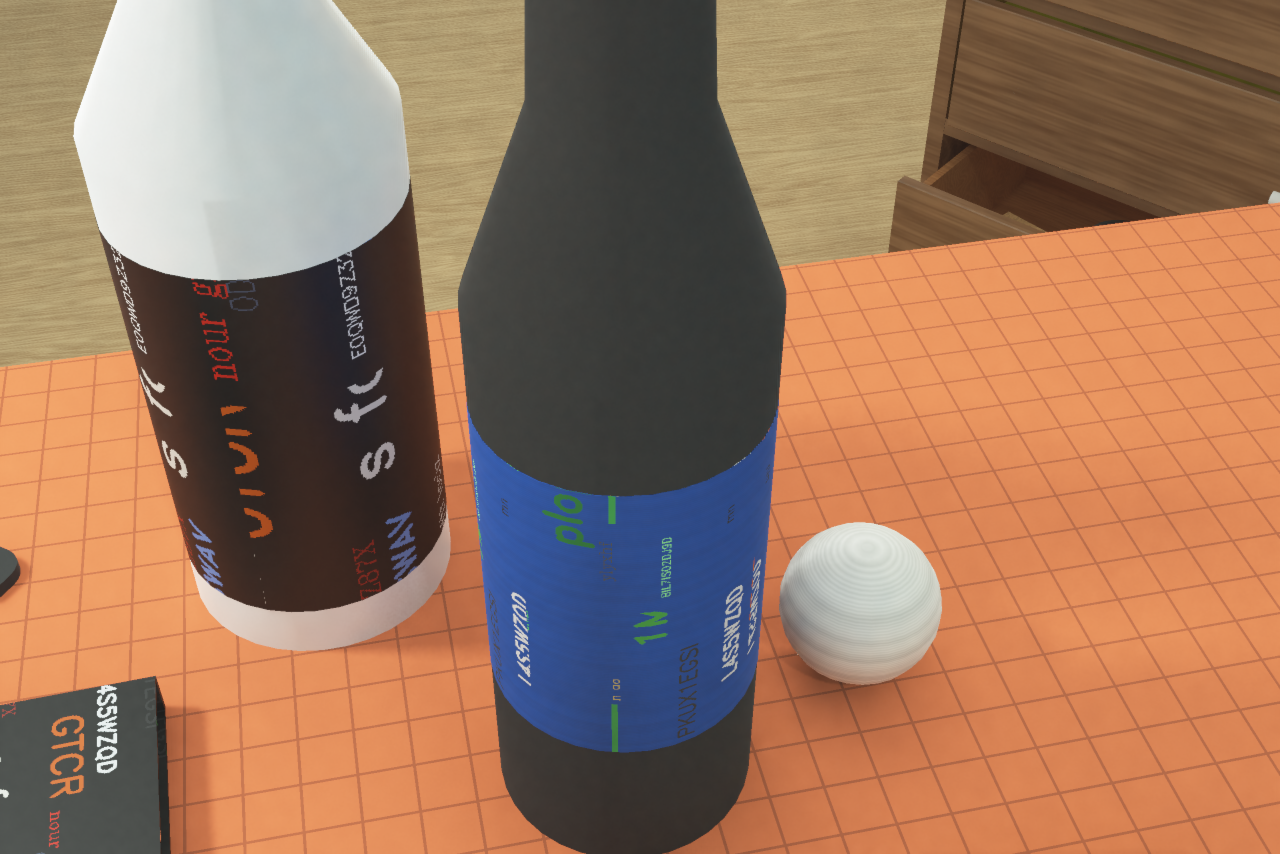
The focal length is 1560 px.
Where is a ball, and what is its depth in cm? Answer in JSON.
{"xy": [860, 603], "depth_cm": 36.6}
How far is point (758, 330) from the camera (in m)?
0.27
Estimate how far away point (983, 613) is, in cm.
41.0
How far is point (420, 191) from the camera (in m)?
1.93
